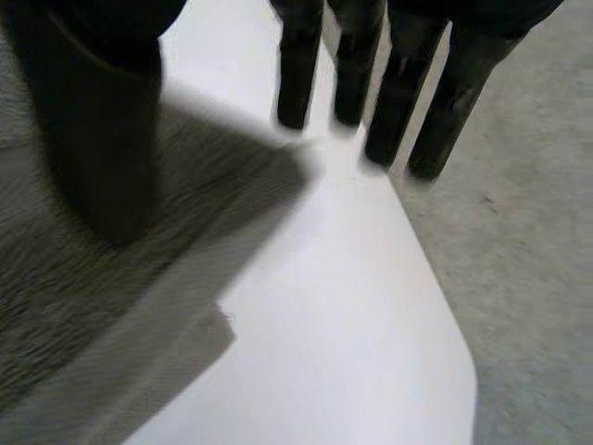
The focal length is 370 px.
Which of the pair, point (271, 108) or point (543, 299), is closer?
point (271, 108)

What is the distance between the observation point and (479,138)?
472 millimetres

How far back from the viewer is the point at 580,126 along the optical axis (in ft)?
1.372

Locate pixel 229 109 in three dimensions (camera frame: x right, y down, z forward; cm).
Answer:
(-5.4, -9.3, 30.9)

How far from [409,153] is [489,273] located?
203mm

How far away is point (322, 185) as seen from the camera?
0.395 metres

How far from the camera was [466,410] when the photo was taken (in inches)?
18.02

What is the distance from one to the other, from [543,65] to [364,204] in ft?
0.854

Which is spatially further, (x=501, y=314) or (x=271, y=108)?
(x=501, y=314)

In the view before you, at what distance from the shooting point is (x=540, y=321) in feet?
1.614

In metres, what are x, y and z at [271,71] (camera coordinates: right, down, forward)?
(-0.022, -0.156, 0.384)

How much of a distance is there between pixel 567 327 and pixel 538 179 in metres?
0.203

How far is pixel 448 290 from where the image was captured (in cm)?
54.1

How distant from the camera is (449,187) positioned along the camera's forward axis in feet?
1.657

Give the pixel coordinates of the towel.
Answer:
(56, 306)

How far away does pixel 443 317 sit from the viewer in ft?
1.671

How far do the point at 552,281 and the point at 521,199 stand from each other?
0.116 meters
